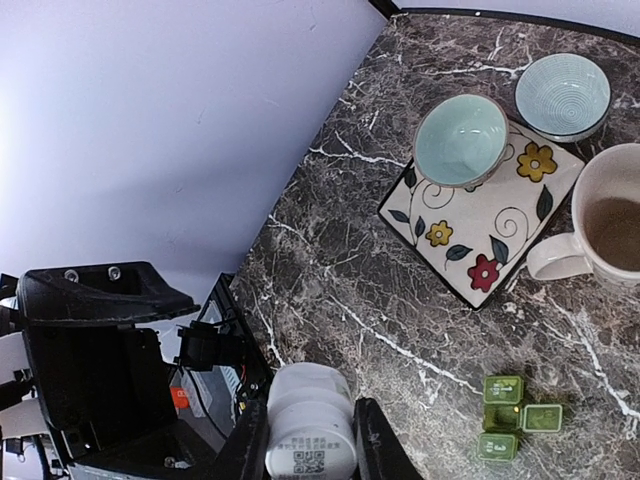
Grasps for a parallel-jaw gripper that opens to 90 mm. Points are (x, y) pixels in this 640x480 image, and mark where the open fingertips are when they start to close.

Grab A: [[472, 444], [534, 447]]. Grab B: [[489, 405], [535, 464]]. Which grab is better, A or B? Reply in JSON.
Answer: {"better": "A", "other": "finger_hits_object"}

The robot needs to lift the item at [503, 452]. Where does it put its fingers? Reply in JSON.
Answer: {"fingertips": [[475, 428], [550, 440]]}

